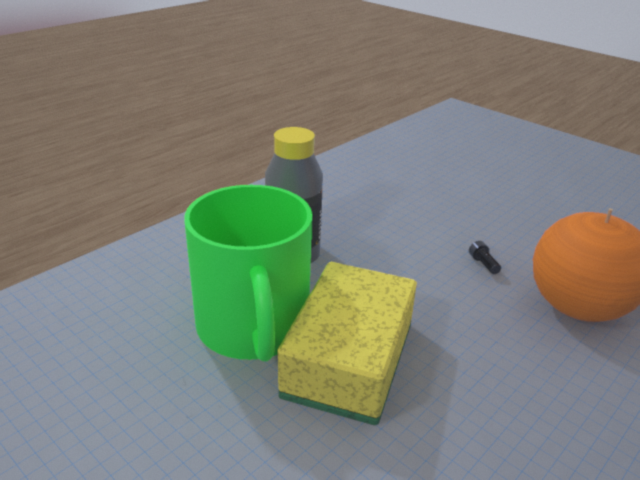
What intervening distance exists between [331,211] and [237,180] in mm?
2084

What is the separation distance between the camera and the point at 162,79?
3671 mm

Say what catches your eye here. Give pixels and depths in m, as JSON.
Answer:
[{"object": "bolt", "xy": [484, 257], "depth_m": 0.493}, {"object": "sponge", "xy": [347, 342], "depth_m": 0.360}]

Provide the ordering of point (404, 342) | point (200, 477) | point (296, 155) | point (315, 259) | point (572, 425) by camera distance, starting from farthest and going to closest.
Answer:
1. point (315, 259)
2. point (296, 155)
3. point (404, 342)
4. point (572, 425)
5. point (200, 477)

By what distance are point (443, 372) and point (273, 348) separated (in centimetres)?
11.9

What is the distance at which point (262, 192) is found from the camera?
1.384 feet

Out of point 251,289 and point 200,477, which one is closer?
point 200,477

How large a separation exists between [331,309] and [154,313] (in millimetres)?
138

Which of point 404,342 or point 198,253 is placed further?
point 404,342

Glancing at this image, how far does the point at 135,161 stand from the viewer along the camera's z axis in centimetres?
273.1

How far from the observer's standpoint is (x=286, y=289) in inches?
15.06

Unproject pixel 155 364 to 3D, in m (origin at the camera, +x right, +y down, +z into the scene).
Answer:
(-0.107, 0.081, 0.396)

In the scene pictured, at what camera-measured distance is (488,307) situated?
456 millimetres

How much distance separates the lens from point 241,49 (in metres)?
4.251

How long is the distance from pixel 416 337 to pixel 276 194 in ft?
0.457

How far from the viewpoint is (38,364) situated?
39.3cm

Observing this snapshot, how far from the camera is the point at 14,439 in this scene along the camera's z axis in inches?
13.55

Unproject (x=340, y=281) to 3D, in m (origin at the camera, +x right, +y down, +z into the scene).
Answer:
(0.014, 0.028, 0.410)
